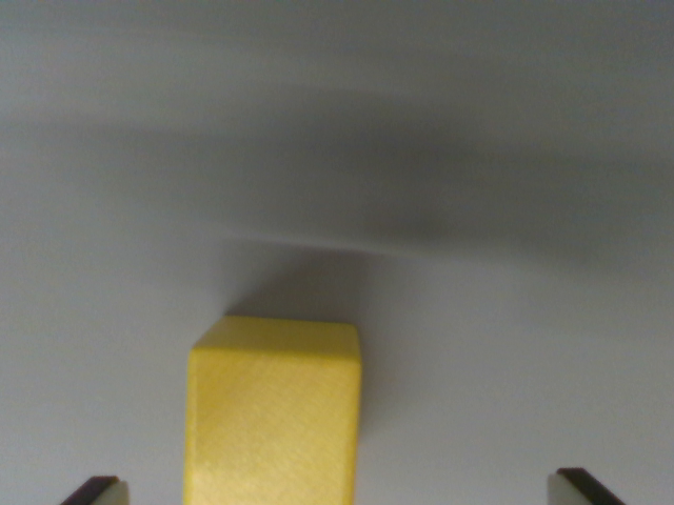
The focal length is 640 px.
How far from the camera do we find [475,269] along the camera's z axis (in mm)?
204

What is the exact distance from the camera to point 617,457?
0.690ft

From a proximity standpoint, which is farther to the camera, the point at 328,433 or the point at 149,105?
the point at 149,105

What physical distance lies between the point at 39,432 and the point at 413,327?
12.5cm

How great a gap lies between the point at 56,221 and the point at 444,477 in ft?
0.486

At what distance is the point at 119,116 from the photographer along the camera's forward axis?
198 mm

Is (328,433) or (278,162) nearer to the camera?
(328,433)

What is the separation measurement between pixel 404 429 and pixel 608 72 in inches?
5.04

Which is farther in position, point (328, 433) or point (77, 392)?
point (77, 392)

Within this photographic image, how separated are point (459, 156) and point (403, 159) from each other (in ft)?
0.057

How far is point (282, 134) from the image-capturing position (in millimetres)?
199

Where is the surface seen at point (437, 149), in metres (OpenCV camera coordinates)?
(0.030, -0.034, 0.200)

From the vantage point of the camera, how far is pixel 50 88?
0.646 feet

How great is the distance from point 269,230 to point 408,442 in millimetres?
82

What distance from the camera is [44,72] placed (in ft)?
0.644

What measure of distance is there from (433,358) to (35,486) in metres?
0.136

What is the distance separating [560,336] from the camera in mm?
206

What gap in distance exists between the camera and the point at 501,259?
0.204 metres

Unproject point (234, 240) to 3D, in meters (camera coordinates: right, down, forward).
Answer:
(-0.034, -0.006, 0.203)

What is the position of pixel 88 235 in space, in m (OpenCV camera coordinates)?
(-0.079, -0.008, 0.202)

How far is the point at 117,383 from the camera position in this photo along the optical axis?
20.8cm
